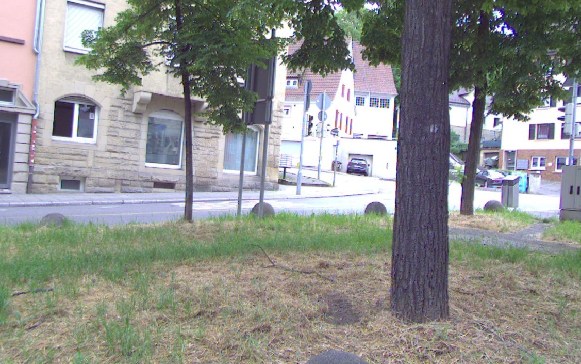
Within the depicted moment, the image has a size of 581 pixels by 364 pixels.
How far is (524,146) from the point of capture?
53.8 m

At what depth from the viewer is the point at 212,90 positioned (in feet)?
27.2

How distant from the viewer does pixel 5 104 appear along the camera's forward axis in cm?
1513

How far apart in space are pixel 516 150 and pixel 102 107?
47.2 metres

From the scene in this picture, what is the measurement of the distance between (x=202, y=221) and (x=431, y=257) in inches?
140

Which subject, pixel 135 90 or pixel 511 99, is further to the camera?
pixel 135 90

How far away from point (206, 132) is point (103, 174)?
14.3 ft

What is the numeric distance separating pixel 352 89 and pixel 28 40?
173 feet

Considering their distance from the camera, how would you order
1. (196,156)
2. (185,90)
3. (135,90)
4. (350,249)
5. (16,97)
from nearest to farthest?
(350,249) → (185,90) → (16,97) → (135,90) → (196,156)

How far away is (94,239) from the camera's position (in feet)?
20.5

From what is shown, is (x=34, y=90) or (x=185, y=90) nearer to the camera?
(x=185, y=90)

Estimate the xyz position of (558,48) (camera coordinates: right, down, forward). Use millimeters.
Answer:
(5462, -2653, 11229)

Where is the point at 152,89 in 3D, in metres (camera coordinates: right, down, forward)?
(-4.90, -3.15, 17.44)

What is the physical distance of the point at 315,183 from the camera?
24.7 meters

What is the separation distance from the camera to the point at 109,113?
1727 centimetres

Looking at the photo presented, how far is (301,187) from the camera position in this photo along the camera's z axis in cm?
2162

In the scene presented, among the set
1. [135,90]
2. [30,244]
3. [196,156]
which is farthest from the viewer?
[196,156]

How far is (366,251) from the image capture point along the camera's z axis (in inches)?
249

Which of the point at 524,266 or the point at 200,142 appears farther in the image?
the point at 200,142

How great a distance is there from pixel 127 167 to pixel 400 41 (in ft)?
49.8

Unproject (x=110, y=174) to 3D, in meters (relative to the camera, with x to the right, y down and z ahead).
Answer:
(-6.41, -0.24, 17.39)

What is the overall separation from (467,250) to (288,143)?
41829mm

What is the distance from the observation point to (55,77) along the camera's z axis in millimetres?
16134
